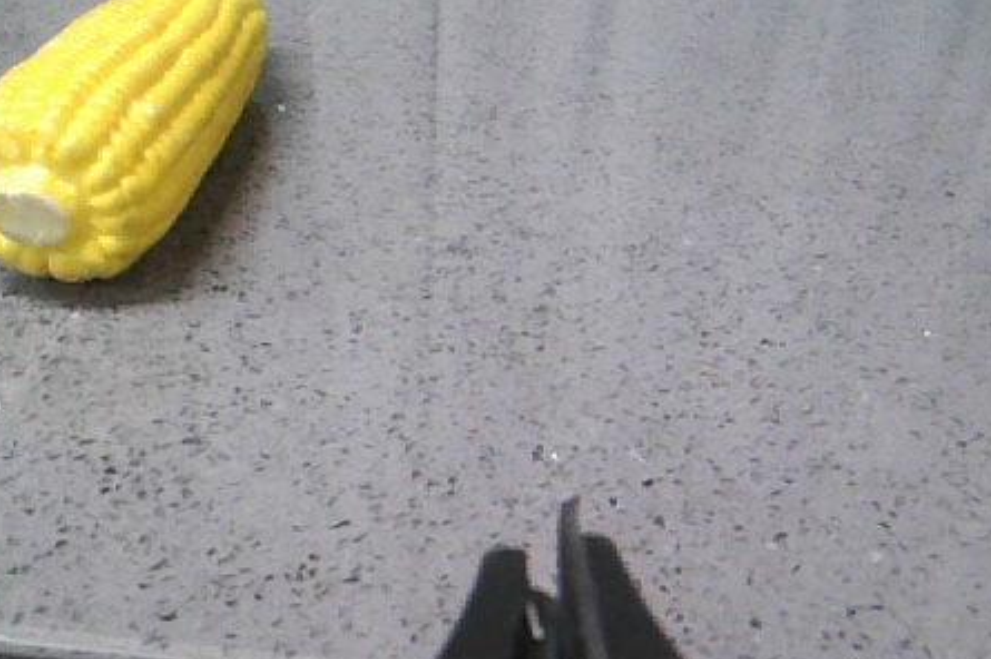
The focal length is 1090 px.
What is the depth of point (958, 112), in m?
0.430
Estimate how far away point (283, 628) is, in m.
0.186
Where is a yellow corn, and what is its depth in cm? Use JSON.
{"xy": [81, 154], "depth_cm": 24.8}
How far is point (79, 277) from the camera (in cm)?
26.1
